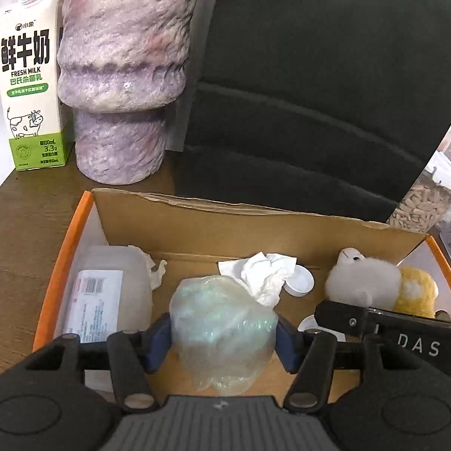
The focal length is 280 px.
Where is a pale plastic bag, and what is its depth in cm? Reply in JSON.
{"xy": [223, 333], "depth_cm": 12.4}
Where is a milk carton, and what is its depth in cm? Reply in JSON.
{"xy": [26, 110], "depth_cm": 21.8}
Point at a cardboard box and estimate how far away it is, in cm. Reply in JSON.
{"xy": [192, 234], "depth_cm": 21.2}
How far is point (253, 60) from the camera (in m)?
0.187
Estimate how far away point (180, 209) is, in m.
0.195
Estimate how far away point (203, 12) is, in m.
0.186
